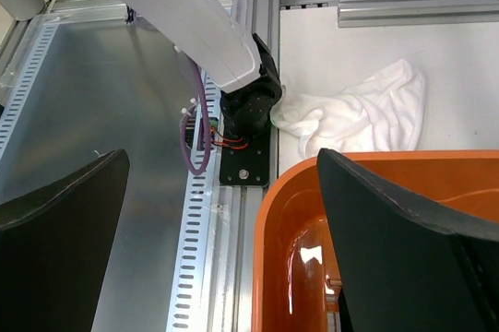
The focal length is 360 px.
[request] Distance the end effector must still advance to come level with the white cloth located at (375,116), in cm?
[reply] About 23.7 centimeters.
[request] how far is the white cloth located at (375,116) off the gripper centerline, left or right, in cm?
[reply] Right by 21.2 centimeters.
